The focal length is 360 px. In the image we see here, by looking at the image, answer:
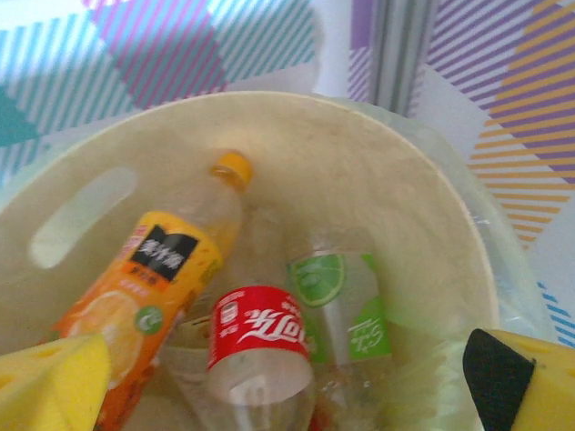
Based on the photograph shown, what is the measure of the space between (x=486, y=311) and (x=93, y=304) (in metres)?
0.19

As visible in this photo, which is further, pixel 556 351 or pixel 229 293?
pixel 229 293

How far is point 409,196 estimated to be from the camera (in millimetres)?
209

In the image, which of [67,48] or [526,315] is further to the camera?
[67,48]

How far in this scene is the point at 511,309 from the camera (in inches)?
5.82

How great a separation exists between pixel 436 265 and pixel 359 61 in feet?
0.83

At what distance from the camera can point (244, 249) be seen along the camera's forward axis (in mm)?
292

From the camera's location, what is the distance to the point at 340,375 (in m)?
0.23

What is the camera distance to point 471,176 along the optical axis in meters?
0.18

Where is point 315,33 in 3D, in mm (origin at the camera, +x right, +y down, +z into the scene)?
(26, -168, 328)

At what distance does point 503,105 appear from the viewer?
0.27 meters

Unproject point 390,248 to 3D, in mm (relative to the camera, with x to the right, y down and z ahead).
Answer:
(70, 23, 243)

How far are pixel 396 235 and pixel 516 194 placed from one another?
0.411 ft

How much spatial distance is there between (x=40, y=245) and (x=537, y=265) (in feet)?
1.18

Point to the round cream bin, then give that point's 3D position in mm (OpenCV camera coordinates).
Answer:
(268, 115), at (-13, -71, 253)

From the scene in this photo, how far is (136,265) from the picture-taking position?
0.673ft

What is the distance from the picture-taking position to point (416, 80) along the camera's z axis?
0.36 metres

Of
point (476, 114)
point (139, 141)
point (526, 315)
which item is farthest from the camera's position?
point (476, 114)
